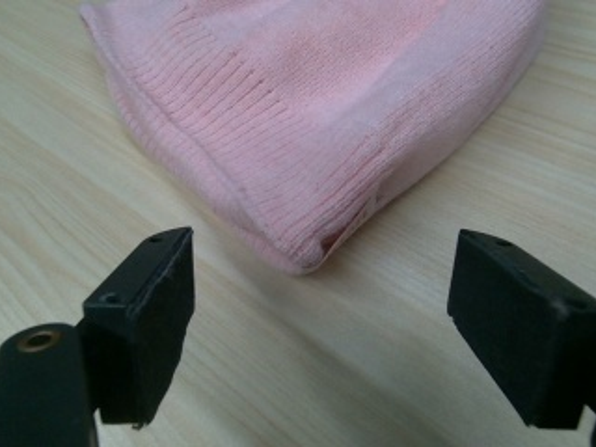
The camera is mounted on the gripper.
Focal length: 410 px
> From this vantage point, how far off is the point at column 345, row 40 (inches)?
6.5 inches.
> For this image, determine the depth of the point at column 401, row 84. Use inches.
5.2 inches.
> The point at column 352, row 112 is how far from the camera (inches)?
5.3 inches.
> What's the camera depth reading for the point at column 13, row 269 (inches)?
6.3 inches.
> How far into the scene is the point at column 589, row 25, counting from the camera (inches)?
7.2 inches.
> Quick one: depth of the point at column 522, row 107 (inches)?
6.5 inches.
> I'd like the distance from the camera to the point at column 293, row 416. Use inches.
4.7 inches.
